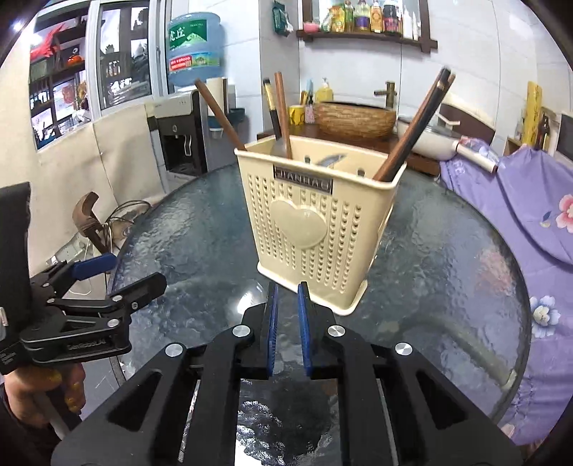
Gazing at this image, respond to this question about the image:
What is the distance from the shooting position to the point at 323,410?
14.4cm

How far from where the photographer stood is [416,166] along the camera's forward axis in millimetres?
689

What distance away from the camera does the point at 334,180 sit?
0.146m

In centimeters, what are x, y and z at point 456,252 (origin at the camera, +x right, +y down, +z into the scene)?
(28.9, 3.5, 29.3)

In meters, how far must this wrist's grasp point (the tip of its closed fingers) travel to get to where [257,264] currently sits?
0.170

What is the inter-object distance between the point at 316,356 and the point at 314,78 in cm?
137.3

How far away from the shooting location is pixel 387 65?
830 millimetres

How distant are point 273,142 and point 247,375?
220 millimetres

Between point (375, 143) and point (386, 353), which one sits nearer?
point (386, 353)

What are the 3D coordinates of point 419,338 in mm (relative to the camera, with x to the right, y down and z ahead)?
(147, 118, 191)

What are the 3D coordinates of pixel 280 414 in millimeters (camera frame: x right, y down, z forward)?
(-5, 159, 143)

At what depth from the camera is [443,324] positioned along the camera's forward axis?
197mm

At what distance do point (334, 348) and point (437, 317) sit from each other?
0.222 meters

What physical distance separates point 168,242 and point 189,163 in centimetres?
79.5

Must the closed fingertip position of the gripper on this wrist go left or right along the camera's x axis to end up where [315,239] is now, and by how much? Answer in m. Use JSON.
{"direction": "right", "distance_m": 0.024}

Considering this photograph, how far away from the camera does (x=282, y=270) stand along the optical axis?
25.5 centimetres

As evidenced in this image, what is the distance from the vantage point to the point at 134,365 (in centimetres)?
16.6

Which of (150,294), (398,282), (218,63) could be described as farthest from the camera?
(218,63)

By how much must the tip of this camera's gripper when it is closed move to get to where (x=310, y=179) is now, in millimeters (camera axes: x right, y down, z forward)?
(16, -74, 30)

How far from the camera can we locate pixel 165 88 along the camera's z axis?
886mm

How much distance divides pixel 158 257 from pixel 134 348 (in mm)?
158

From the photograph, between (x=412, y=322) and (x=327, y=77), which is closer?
(x=412, y=322)

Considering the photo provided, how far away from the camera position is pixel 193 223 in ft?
1.247

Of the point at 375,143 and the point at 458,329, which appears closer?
the point at 458,329

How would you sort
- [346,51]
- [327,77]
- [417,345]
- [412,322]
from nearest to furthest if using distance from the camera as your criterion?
[417,345]
[412,322]
[346,51]
[327,77]

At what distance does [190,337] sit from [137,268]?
0.162 m

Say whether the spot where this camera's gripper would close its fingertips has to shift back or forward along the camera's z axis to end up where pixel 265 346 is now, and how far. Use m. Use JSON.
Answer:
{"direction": "back", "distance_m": 0.055}
